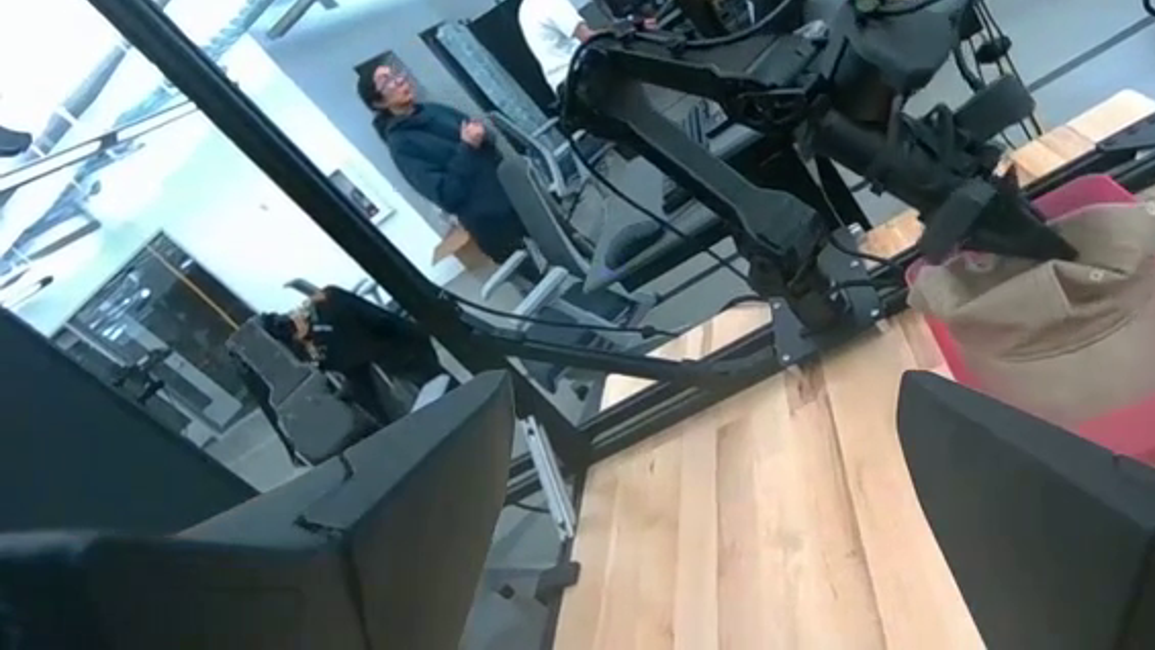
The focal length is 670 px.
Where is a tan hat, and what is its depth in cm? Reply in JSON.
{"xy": [1078, 336], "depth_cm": 44.6}
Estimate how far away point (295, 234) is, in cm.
470.7
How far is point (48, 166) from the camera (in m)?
3.918
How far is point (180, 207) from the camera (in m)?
4.427
